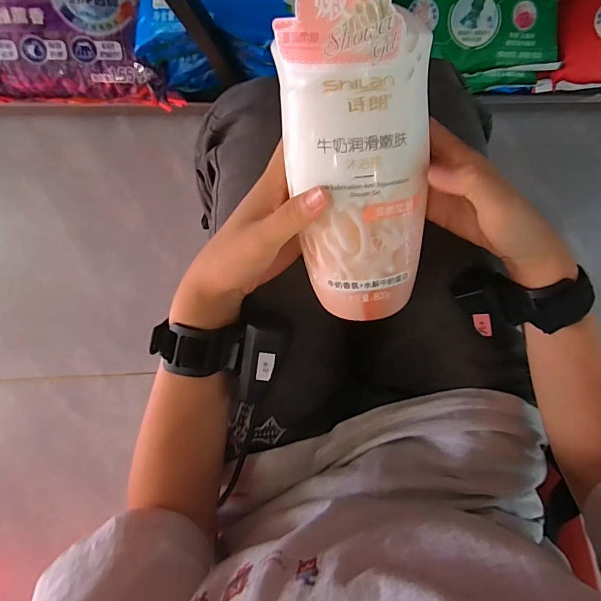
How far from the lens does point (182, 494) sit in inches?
13.60

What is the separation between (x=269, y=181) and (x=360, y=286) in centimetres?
9.2

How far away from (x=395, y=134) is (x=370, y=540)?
24.4 cm

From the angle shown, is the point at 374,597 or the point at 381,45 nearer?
the point at 381,45

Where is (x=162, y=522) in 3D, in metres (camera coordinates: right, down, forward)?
(-0.095, 0.156, 0.331)

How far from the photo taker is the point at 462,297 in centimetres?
31.3

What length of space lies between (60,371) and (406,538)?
2.659 ft

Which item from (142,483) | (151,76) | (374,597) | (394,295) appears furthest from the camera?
(151,76)

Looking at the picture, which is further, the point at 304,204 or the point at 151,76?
the point at 151,76

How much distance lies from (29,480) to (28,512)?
2.65 inches

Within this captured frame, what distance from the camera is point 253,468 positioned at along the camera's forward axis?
0.382 metres

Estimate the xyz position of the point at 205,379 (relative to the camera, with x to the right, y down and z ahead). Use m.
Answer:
(-0.067, 0.056, 0.328)

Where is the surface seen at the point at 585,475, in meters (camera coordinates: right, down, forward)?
(0.231, 0.138, 0.327)

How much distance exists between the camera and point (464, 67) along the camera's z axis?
50.5cm

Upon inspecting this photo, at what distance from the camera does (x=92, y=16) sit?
440 millimetres

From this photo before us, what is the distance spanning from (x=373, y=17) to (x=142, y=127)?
2.232 feet

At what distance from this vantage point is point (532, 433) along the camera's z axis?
1.264ft

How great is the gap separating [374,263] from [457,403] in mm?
184

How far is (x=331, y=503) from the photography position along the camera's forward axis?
310 millimetres

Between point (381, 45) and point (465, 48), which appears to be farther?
point (465, 48)

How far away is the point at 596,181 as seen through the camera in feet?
2.358

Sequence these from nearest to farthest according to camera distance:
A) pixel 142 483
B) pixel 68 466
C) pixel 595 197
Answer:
1. pixel 142 483
2. pixel 595 197
3. pixel 68 466

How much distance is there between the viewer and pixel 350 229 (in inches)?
9.80
